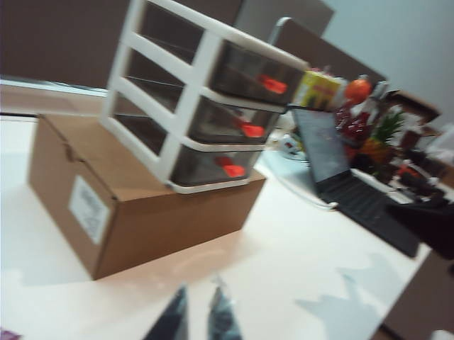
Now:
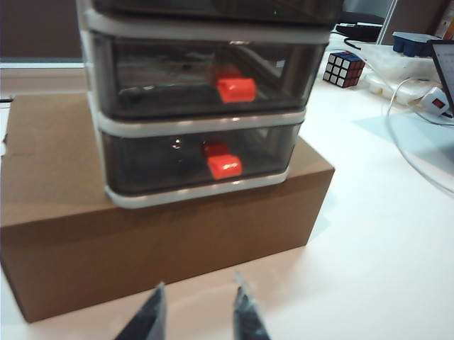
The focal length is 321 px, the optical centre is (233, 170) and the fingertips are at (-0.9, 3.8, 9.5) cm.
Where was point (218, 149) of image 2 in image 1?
[227, 161]
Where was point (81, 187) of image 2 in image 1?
[147, 181]
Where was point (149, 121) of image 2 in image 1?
[209, 143]
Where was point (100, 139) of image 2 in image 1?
[177, 150]
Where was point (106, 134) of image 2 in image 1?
[188, 148]
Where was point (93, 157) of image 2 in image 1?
[138, 164]
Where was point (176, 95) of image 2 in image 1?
[221, 131]
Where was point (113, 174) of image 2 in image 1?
[177, 173]
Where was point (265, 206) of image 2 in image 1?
[235, 198]
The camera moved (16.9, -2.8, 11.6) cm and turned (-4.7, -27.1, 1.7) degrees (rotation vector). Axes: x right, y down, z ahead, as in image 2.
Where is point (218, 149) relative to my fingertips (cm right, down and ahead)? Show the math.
Match in image 1: (227, 161)
Lens distortion: small
Corrected for the turn = (227, 161) rotated by (4.7, 27.1, -1.7) degrees = (390, 129)
Parallax in x = 390 - 218 = 172 px
Pixels from centre = 390 - 233 = 157 px
Depth = (focal length * move right - pixels from centre * move ahead) / parallax = (321 * 16.9 - 157 * 11.6) / 172 = (5424.9 - 1821.2) / 172 = 3603.7 / 172 = 21.0 cm
Right of the camera = (x - centre x) * depth / focal length = (218 - 233) * 21.0 / 321 = -1.0 cm
Down from the camera = (y - centre y) * depth / focal length = (149 - 170) * 21.0 / 321 = -1.4 cm
From the fingertips = (right, down, depth) - fingertips = (-1.0, -1.4, 21.0) - (-0.9, 3.8, 9.5) = (-0.1, -5.2, 11.5) cm
Would the fingertips close on that exact spot? no
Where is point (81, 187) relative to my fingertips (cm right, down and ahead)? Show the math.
Match in image 1: (147, 181)
Lens distortion: small
Corrected for the turn = (147, 181) rotated by (4.7, 27.1, -1.7) degrees = (302, 154)
Parallax in x = 302 - 81 = 221 px
Pixels from centre = 302 - 233 = 69 px
Depth = (focal length * move right - pixels from centre * move ahead) / parallax = (321 * 16.9 - 69 * 11.6) / 221 = (5424.9 - 800.4) / 221 = 4624.5 / 221 = 20.9 cm
Right of the camera = (x - centre x) * depth / focal length = (81 - 233) * 20.9 / 321 = -9.9 cm
Down from the camera = (y - centre y) * depth / focal length = (187 - 170) * 20.9 / 321 = 1.1 cm
From the fingertips = (right, down, depth) - fingertips = (-9.9, 1.1, 20.9) - (-0.9, 3.8, 9.5) = (-9.0, -2.7, 11.4) cm
Would the fingertips close on that exact spot? no
